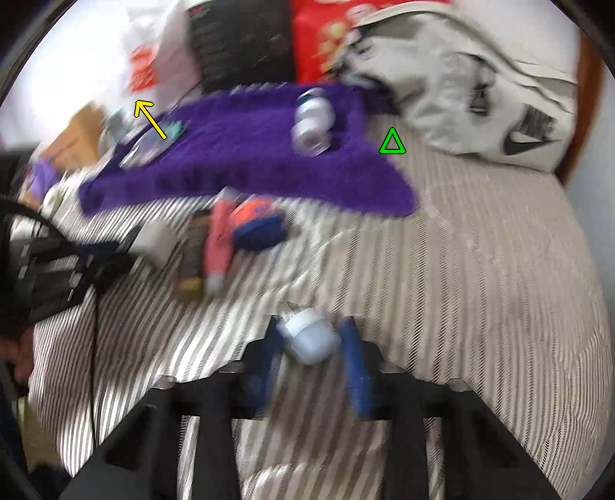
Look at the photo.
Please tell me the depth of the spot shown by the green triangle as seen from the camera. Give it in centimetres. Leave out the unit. 23.5
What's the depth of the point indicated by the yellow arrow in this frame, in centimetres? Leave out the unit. 31.4
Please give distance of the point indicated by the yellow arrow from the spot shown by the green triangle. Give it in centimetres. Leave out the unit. 51.1
